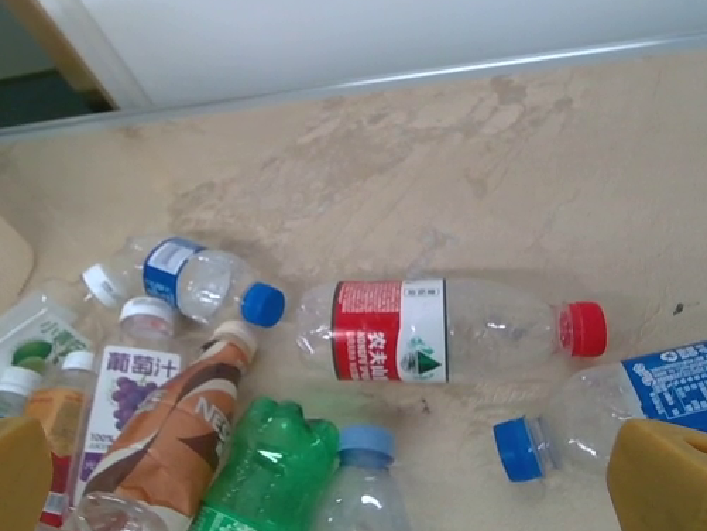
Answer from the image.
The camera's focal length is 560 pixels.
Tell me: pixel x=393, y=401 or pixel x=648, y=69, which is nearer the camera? Pixel x=393, y=401
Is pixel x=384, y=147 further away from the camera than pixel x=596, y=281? Yes
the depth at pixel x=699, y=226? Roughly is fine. 37 centimetres
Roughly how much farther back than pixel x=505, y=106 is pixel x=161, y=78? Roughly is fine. 26 centimetres
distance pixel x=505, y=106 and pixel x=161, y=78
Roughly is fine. 50 centimetres
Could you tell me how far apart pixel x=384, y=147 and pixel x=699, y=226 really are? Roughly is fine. 26 centimetres
